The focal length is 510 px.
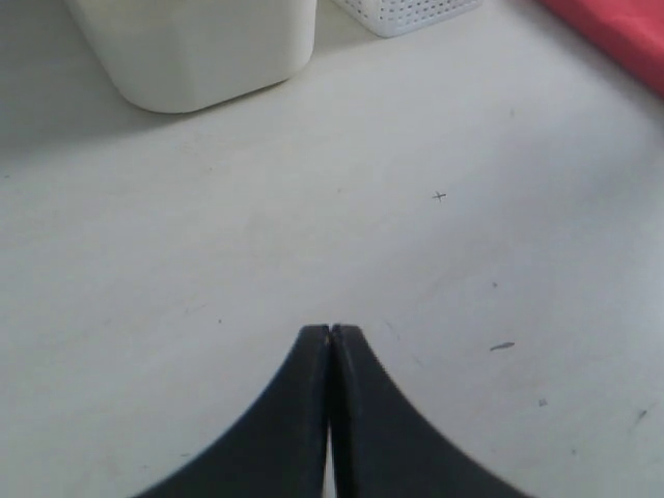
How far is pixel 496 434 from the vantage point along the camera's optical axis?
232mm

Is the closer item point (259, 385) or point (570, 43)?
point (259, 385)

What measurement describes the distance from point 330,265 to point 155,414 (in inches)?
4.52

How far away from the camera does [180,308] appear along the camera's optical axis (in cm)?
26.8

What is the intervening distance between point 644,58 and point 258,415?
407 millimetres

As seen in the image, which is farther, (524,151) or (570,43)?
(570,43)

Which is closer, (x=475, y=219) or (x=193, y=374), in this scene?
(x=193, y=374)

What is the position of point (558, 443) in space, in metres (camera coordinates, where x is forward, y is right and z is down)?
(0.230, 0.102, 0.097)

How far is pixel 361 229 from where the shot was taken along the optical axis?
303 millimetres

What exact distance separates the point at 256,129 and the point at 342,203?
9.0cm

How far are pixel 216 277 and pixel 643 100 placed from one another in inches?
13.22

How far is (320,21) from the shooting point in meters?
0.44

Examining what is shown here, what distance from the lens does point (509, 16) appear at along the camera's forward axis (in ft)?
1.49

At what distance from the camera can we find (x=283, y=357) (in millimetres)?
252

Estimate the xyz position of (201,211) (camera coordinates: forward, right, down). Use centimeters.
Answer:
(30.9, -7.8, -0.9)

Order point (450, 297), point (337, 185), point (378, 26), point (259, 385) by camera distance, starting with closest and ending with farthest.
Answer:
point (259, 385) < point (450, 297) < point (337, 185) < point (378, 26)

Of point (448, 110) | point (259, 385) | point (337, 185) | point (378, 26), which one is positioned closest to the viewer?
point (259, 385)

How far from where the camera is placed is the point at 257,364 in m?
0.25

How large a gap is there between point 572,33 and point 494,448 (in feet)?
1.18

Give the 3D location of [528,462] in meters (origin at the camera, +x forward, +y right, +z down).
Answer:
(0.225, 0.087, 0.103)

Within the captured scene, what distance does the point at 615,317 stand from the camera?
27.0 cm

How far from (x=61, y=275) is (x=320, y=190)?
153 millimetres

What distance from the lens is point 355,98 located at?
37.9cm
